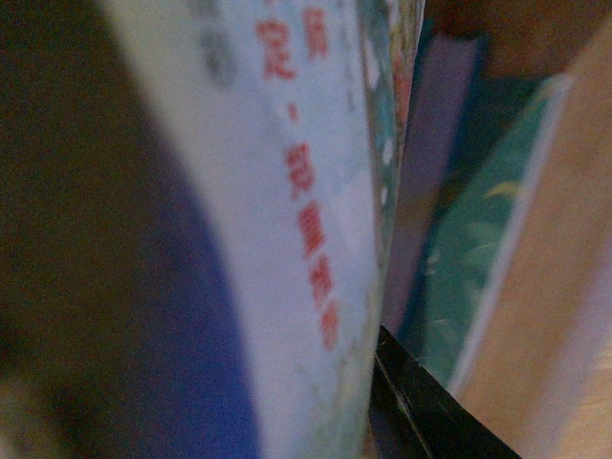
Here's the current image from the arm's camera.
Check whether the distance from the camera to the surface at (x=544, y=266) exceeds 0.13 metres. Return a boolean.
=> true
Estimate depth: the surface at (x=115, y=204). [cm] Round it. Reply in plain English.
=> Looking through the camera, the surface at (x=115, y=204) is about 5 centimetres away.
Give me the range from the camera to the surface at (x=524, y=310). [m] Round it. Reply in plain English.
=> The camera is separated from the surface at (x=524, y=310) by 0.21 metres.
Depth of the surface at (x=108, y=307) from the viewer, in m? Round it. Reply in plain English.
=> From the lens, the surface at (x=108, y=307) is about 0.05 metres away.
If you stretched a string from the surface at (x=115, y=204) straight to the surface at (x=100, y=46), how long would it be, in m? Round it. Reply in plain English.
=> The straight-line distance between the surface at (x=115, y=204) and the surface at (x=100, y=46) is 0.02 metres.
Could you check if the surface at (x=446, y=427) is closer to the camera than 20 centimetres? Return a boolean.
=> true
